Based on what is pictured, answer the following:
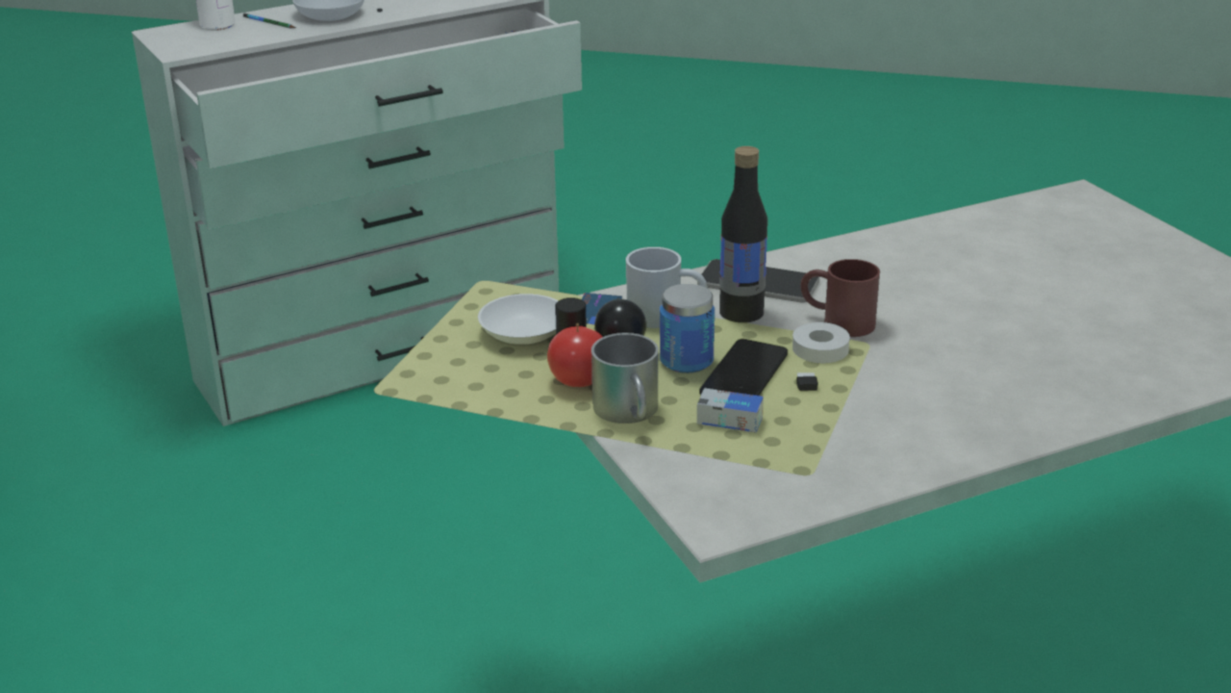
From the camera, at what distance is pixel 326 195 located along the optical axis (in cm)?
272.2

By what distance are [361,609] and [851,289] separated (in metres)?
0.999

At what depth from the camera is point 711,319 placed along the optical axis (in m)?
1.849

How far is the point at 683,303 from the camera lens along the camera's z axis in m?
1.834

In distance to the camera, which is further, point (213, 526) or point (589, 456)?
point (589, 456)

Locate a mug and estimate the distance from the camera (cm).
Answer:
[625, 377], 174.6 cm

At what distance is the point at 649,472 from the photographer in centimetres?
169.0

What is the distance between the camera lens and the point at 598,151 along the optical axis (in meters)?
4.074

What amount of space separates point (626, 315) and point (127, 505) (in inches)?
48.22

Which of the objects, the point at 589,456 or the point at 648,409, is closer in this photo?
the point at 648,409

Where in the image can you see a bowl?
(519, 318)

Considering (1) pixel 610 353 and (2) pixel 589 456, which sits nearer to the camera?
(1) pixel 610 353

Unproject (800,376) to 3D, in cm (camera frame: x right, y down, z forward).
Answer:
(22.7, 3.7, 184.5)

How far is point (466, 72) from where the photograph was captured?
105.18 inches

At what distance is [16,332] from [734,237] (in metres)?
1.944

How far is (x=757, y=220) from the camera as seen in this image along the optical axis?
1.921 meters

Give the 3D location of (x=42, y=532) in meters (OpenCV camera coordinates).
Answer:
(-0.992, 0.322, 2.609)

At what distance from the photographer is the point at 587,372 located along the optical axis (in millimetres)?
1813

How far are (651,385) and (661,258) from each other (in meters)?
0.286
